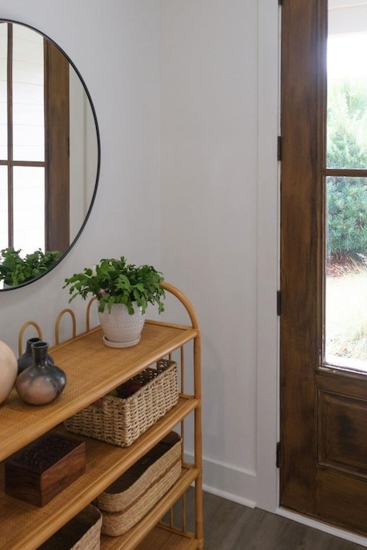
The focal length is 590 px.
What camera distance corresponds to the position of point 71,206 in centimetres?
193

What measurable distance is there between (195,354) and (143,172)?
2.70 feet

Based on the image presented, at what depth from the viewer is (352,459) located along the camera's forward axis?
2245mm

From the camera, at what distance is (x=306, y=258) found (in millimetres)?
2208

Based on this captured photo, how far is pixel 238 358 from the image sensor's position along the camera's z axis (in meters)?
2.43

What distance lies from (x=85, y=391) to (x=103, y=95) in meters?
1.14

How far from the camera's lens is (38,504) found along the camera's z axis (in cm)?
143

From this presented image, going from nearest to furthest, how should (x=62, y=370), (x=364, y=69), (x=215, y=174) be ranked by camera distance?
(x=62, y=370) → (x=364, y=69) → (x=215, y=174)

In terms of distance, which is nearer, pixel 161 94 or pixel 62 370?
pixel 62 370

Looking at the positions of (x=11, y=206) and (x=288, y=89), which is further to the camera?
(x=288, y=89)

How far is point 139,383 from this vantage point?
189 centimetres

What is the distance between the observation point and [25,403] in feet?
4.66

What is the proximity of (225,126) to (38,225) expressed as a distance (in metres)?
0.93

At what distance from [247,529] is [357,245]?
1152mm

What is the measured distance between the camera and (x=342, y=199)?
2123 mm

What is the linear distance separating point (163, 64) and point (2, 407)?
1641mm

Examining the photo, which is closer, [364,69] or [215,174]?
[364,69]

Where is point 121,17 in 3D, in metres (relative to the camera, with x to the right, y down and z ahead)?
(-0.24, -0.99, 2.18)

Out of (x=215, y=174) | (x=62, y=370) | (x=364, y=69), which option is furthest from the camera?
(x=215, y=174)

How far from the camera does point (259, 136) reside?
2.24m

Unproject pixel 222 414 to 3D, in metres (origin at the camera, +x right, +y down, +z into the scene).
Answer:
(0.16, 0.58, 2.51)

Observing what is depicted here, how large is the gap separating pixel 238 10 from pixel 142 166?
2.35 ft

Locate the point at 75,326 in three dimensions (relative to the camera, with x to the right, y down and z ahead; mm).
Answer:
(-378, 178, 2063)
